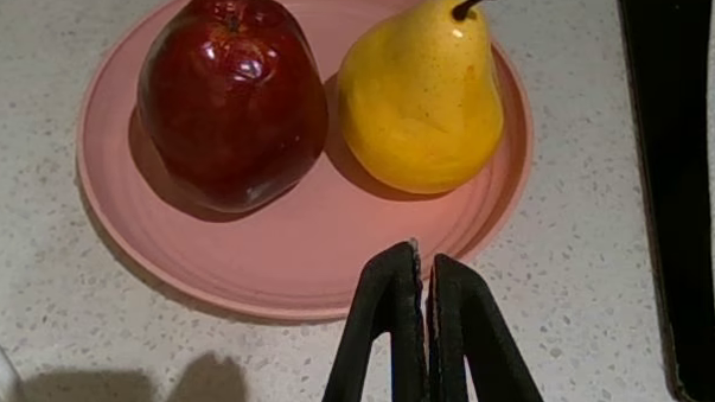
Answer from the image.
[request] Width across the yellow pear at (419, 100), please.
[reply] roughly 63 millimeters
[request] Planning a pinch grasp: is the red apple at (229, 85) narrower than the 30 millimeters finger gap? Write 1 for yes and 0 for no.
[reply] 0
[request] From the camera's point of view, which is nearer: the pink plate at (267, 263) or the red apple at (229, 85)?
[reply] the red apple
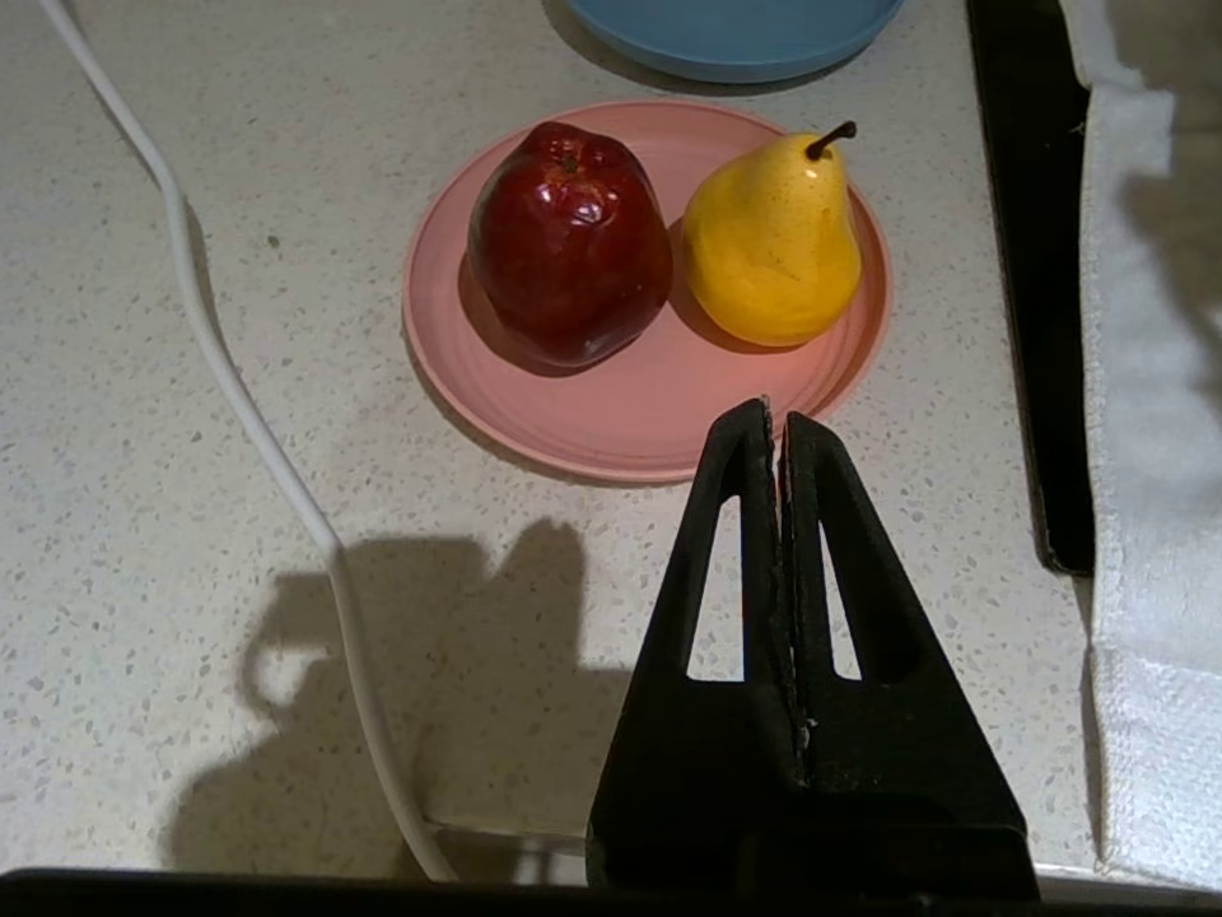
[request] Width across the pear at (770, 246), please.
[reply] roughly 64 millimeters
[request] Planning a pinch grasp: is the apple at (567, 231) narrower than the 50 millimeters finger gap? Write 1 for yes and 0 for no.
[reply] 0
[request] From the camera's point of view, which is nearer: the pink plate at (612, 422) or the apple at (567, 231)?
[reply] the apple
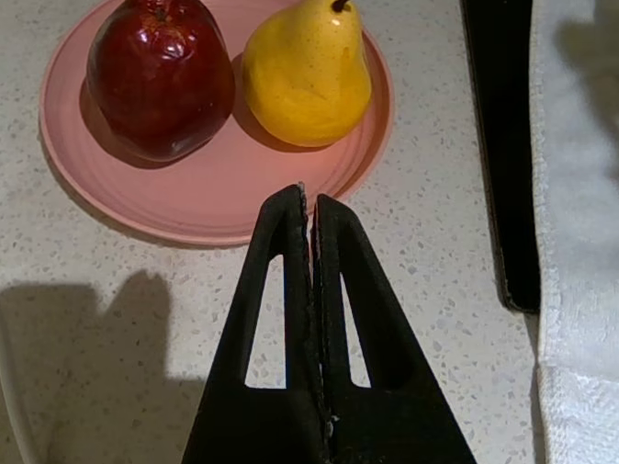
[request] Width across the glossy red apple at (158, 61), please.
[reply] roughly 67 millimeters
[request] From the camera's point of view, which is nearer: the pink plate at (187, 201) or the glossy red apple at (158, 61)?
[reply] the glossy red apple
